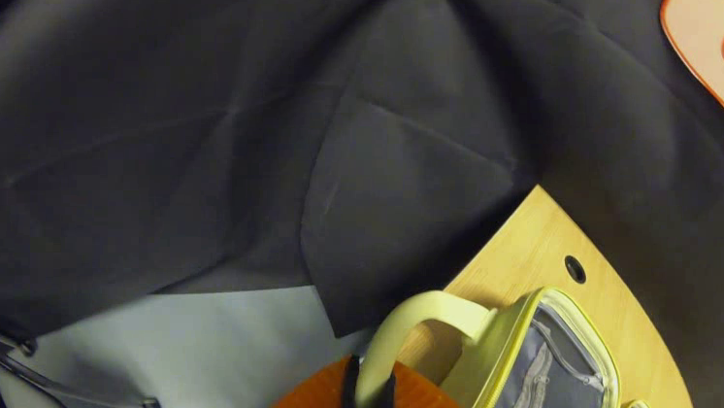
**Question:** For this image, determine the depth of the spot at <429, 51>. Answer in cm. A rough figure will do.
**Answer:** 51 cm

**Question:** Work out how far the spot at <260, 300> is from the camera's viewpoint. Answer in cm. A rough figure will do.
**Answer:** 97 cm

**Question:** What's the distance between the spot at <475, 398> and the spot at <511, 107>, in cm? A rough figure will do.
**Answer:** 55 cm

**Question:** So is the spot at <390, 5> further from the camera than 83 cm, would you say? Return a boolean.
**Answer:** false

